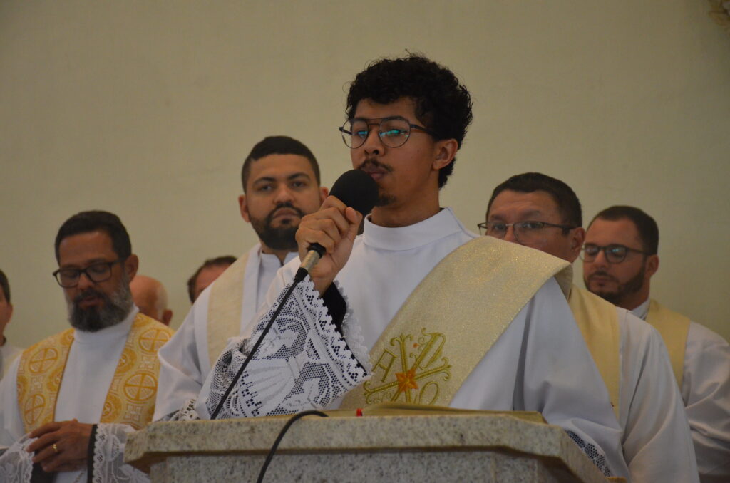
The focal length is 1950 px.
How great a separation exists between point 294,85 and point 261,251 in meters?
5.05

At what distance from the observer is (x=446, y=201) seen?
1342 centimetres

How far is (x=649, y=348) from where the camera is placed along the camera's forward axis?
8242 millimetres

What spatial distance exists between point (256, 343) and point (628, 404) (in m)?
2.94

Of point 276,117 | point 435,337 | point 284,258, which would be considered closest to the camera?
point 435,337

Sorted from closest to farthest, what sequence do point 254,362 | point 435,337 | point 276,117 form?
point 254,362
point 435,337
point 276,117

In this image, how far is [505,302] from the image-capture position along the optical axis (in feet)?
21.5

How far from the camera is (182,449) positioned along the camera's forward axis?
3.95 m

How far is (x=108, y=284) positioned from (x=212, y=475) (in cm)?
621

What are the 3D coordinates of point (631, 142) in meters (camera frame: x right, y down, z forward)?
(1.73, -0.64, 12.66)

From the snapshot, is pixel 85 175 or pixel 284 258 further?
pixel 85 175

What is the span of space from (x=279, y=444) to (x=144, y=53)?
12.0m

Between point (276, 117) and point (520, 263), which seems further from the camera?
point (276, 117)

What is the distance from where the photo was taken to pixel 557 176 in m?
12.7

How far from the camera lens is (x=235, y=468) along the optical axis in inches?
155

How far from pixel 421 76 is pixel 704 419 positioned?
3529 millimetres

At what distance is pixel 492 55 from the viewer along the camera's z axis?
13586mm

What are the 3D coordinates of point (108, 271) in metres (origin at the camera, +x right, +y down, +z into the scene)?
(-1.33, 0.15, 10.08)

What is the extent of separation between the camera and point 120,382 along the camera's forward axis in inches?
390

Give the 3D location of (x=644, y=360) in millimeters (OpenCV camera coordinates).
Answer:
(1172, 500, 8180)

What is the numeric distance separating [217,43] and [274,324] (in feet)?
32.5

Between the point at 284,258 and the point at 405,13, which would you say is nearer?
the point at 284,258

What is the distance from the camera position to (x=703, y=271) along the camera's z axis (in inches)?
477
